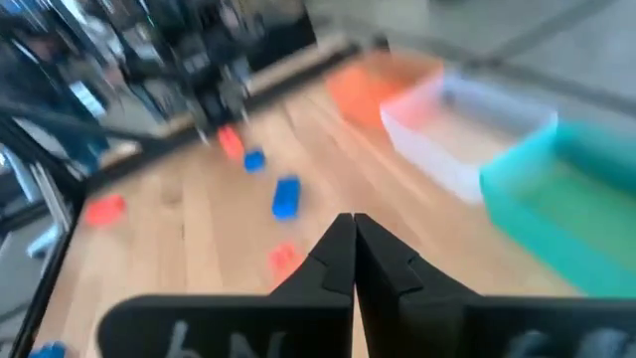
Query: Is pixel [580, 175] more distant from the camera than 30 inches? (yes/no)
Result: No.
Query: What's the straight distance from pixel [75, 289] over to pixel [508, 209]?
Result: Close to 24.2 inches.
Query: Pick the farther one: pixel [508, 209] or pixel [75, 289].
Result: Pixel [75, 289] is the farther one.
